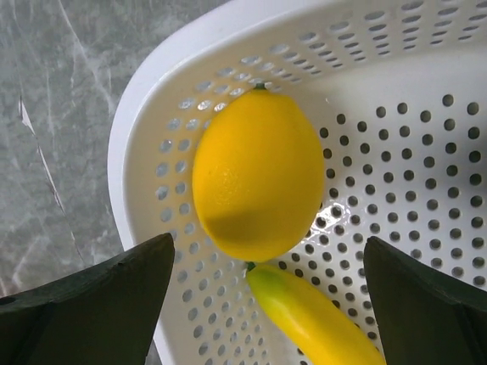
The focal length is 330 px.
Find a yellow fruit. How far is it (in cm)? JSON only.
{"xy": [259, 169], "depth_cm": 14.4}
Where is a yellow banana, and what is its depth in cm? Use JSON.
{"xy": [342, 352], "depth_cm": 19.5}
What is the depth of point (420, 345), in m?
0.088
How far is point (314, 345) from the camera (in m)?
0.197
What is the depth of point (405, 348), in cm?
9.8
